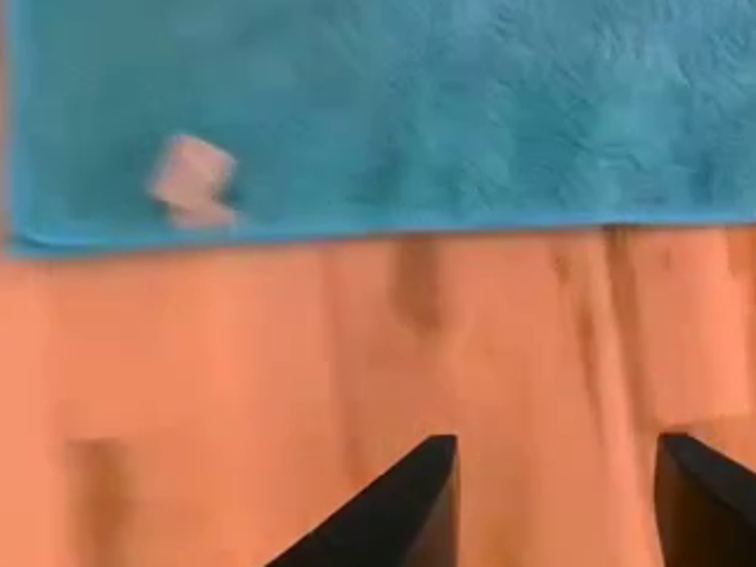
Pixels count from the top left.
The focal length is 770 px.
What gripper opening do I need for the small white tag, in millimetres? Format: JSON

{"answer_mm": 24}

camera to the teal towel distance pls
[millimetres] Format: JSON

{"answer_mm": 262}

distance camera the small white tag
[millimetres] Format: JSON

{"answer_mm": 249}

Compute the norm of the vector from the small white tag @ (x=192, y=176) to the teal towel @ (x=431, y=62). [millimetres] Format: JSON

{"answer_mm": 89}

